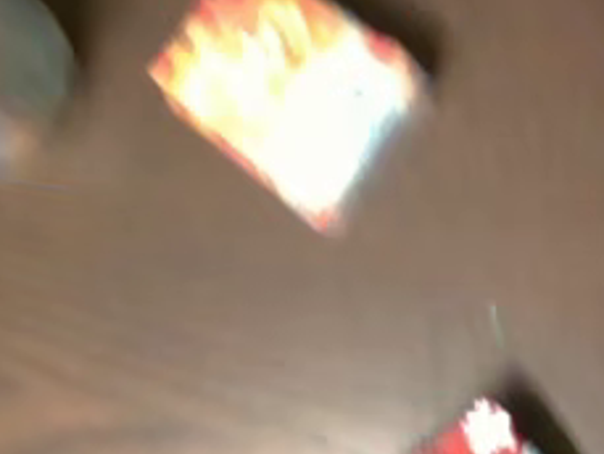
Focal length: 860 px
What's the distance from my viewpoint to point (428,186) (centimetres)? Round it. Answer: 28
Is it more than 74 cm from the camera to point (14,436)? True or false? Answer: False.
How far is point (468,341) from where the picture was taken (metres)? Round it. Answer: 0.27
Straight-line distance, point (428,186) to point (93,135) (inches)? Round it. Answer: 5
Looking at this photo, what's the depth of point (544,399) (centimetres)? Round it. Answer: 26
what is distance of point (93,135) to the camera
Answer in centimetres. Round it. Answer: 33
